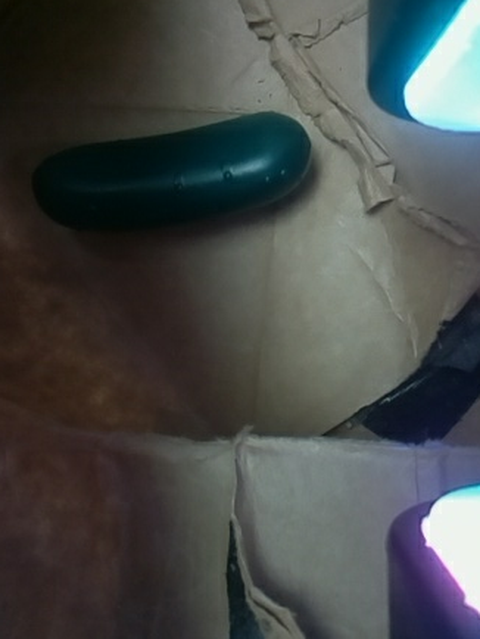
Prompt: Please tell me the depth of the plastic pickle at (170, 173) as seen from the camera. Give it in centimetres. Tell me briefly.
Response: It's about 12.6 centimeters away.

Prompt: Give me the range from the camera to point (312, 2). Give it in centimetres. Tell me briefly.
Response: 13.7 centimeters, roughly.

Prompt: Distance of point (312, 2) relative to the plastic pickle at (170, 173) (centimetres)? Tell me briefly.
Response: Straight line: 6.7 centimeters.

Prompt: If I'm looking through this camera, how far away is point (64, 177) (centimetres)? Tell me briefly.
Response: 13.1 centimeters.

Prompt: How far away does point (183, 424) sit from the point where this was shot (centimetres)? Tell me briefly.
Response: It's about 14.0 centimeters away.

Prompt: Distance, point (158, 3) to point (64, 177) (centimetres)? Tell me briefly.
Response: That's roughly 6.0 centimeters.

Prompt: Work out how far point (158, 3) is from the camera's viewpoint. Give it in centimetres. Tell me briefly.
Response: 14.1 centimeters.

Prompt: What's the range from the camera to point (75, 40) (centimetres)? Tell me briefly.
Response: 14.5 centimeters, roughly.

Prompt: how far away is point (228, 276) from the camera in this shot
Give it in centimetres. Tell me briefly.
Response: Estimated at 14.0 centimeters.

